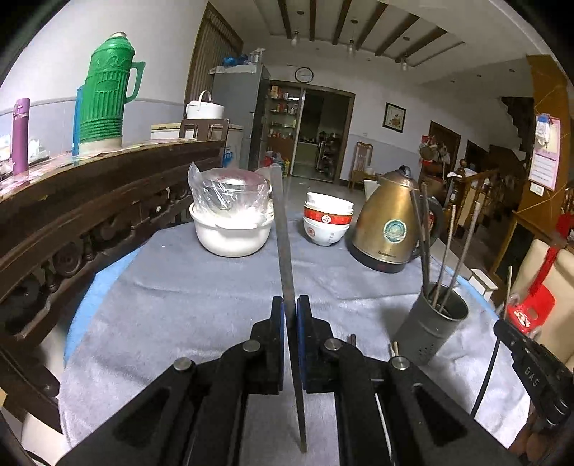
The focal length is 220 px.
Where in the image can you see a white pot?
(233, 233)

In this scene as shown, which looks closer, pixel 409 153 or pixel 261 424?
pixel 261 424

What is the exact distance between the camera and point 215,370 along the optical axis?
0.218 ft

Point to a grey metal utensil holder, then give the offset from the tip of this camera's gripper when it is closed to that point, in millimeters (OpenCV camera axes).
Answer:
(432, 323), offset (178, 59, 82)

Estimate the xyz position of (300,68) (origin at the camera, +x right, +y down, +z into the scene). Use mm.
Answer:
(284, -3488, 3309)

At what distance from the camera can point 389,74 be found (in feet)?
10.191

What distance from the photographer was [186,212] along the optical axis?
0.626 metres

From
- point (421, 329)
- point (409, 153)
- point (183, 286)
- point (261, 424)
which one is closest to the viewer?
point (261, 424)

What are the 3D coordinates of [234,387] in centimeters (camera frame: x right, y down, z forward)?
(-1.5, 4.2, 5.5)

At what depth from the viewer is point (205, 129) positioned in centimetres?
129.8

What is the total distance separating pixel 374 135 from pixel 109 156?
15.267ft

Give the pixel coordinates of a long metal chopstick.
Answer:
(282, 229)

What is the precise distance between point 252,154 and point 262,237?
8.688 feet

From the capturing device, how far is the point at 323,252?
1.645ft

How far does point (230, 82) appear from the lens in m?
2.143

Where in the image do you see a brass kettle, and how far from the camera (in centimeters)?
[389, 229], 42.4 centimeters

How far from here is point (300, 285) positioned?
0.383m

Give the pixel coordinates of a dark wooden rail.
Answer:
(90,194)

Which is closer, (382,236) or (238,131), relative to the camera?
(382,236)

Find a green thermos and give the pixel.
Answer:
(106,97)

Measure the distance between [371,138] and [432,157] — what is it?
153.5 centimetres

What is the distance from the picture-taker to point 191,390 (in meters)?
0.054

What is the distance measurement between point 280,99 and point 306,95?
59.1 centimetres
